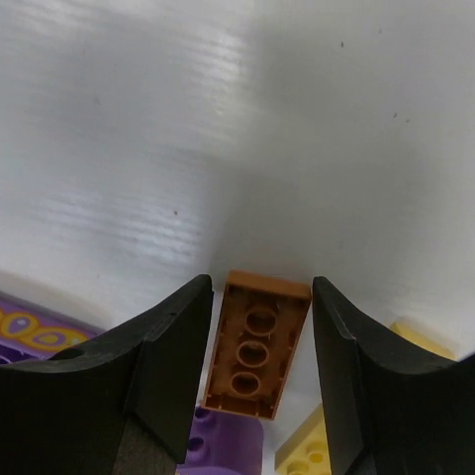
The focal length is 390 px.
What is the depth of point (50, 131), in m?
0.131
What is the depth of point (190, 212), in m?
0.142
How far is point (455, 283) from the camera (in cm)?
15.2
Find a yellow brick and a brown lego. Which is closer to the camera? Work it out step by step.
Yellow brick: at (303, 455), depth ≈ 18.2 cm
Brown lego: at (263, 309), depth ≈ 14.4 cm
Compare the depths: 14.4 < 18.2
Closer: brown lego
